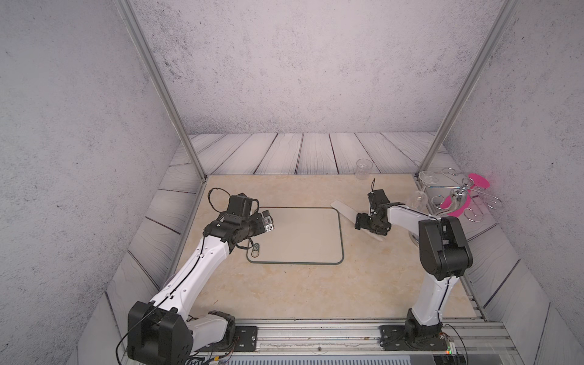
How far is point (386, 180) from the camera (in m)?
1.221
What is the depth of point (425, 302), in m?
0.609
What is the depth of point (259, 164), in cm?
122.2
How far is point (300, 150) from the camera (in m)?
1.150
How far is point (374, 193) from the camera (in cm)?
84.1
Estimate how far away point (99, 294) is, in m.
0.629
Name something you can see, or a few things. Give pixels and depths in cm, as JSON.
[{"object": "clear plastic measuring cup", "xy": [364, 165], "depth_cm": 122.1}, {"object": "metal base rail", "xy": [466, 336], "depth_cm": 75.7}]
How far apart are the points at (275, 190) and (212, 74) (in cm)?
57.4
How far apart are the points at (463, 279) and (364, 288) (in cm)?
40.0
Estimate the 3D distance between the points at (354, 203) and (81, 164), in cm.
98.6
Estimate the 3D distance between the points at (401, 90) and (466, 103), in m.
0.265
